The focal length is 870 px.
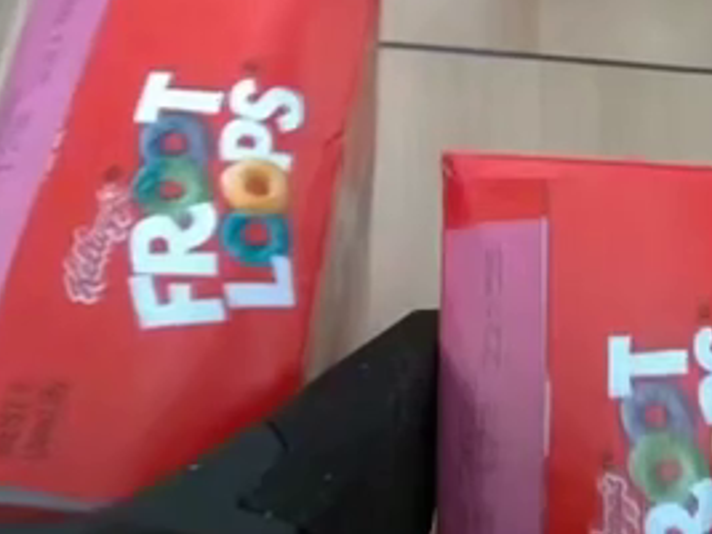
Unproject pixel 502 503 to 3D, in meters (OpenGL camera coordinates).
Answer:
(0.015, -0.024, -0.089)

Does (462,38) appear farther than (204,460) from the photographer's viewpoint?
Yes

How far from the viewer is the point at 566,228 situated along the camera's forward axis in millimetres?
91

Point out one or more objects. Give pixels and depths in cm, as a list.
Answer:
- red cereal box (641, 439): 8.6 cm

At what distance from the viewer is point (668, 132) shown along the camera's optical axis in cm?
22.8

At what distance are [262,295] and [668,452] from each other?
45 mm

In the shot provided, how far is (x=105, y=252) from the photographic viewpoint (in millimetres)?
93

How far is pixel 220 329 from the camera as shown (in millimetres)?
92

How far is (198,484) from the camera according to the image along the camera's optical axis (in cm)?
6.9

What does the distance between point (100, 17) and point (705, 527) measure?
0.09m

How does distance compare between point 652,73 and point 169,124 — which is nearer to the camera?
point 169,124

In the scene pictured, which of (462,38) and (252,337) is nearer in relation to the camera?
(252,337)

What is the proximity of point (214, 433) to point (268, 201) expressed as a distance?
2.5cm

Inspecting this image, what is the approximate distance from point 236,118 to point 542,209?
0.115 ft

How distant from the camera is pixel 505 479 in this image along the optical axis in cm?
9.0

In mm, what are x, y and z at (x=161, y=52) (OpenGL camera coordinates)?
(-21, 24, -101)

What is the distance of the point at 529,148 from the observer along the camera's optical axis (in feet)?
0.75

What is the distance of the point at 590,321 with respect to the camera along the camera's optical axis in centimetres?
8.9
